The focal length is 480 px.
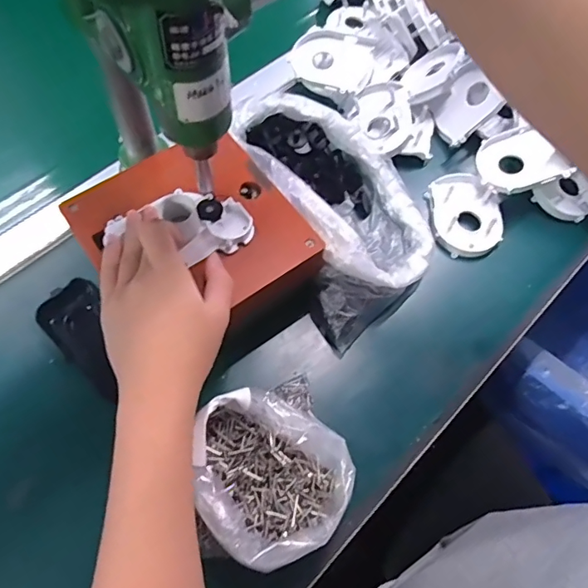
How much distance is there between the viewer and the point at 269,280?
0.35 meters

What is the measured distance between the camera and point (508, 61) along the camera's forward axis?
25.9cm

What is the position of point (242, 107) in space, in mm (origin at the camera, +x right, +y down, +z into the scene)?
(-47, -171, 441)

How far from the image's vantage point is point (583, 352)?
34.93 inches

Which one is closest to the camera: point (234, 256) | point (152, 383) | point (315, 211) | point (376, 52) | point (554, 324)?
point (152, 383)

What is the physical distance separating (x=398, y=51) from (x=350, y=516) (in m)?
0.46

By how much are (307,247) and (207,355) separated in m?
0.12

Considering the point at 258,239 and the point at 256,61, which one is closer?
the point at 258,239

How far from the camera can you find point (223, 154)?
15.69 inches

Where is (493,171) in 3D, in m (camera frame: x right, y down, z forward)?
(0.194, -0.119, 0.466)

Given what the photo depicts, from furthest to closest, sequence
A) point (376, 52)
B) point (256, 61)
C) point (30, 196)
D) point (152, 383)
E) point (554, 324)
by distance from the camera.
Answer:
1. point (554, 324)
2. point (256, 61)
3. point (376, 52)
4. point (30, 196)
5. point (152, 383)

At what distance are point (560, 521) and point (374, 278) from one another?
0.667 feet

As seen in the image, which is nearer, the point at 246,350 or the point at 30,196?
the point at 246,350

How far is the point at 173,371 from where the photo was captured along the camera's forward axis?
29.4 centimetres

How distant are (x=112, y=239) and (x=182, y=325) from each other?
99 millimetres

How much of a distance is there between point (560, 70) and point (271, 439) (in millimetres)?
279

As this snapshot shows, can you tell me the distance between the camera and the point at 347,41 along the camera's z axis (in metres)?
0.50

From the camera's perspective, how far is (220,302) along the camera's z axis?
12.84 inches

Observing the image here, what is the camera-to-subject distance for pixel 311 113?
1.487 feet

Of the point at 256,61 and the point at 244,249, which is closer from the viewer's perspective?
the point at 244,249

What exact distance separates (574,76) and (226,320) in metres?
0.24

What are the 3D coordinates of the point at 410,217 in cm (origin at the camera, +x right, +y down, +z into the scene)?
(11.1, -7.3, 45.6)

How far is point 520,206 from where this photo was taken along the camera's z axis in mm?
487
